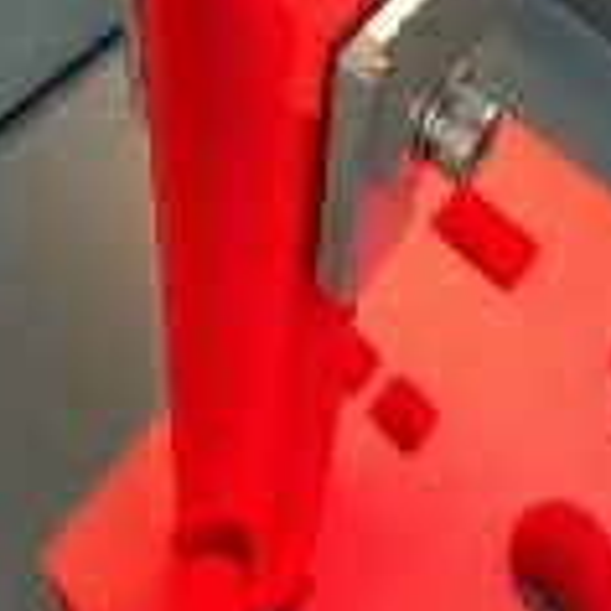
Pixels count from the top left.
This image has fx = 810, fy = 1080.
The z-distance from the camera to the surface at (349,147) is 0.114 m.
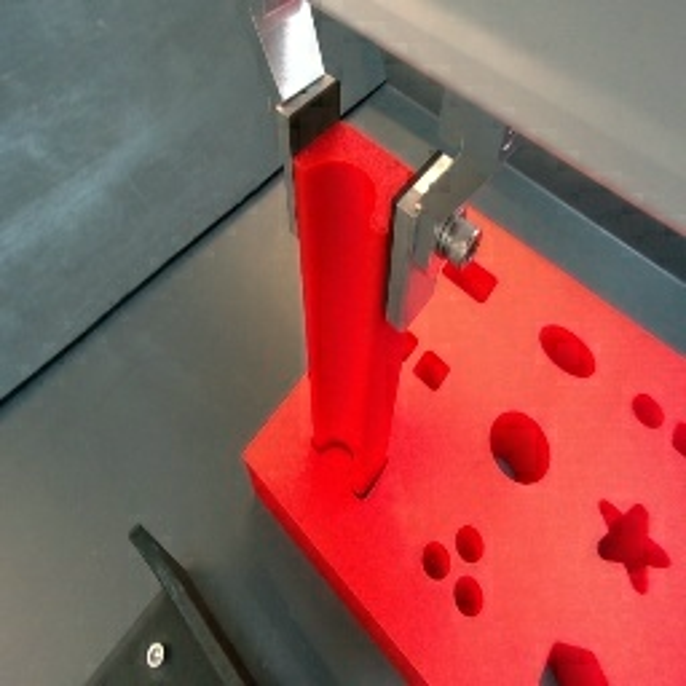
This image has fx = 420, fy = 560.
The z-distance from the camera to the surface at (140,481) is 0.285 m.
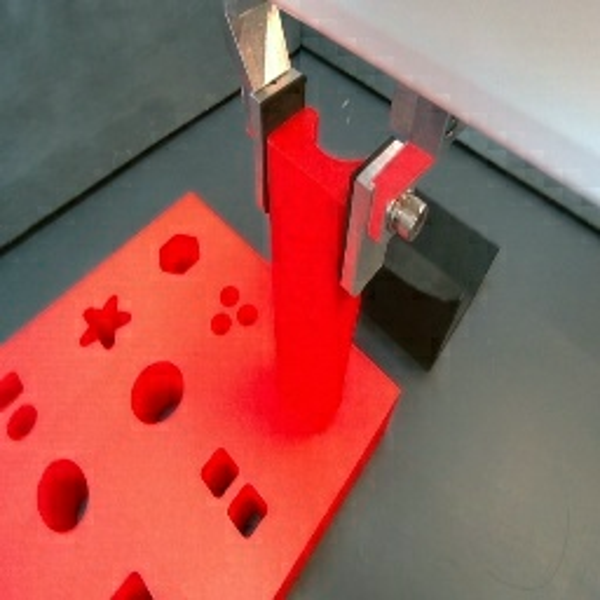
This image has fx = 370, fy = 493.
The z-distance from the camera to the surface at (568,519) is 0.252 m.
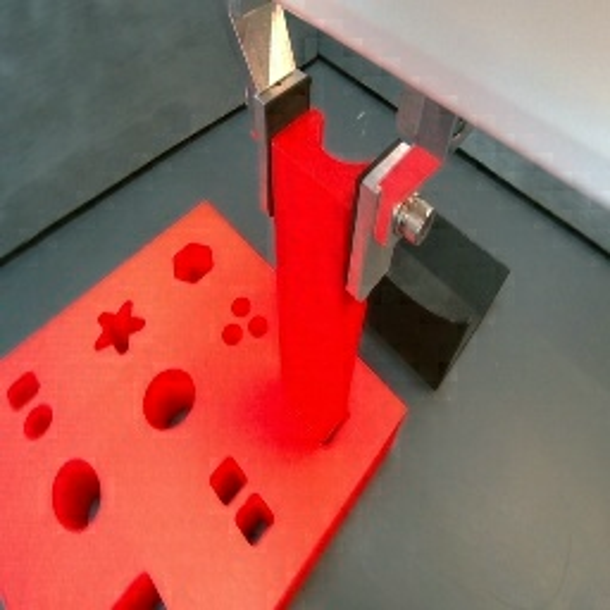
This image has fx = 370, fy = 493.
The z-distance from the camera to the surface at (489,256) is 0.339 m.
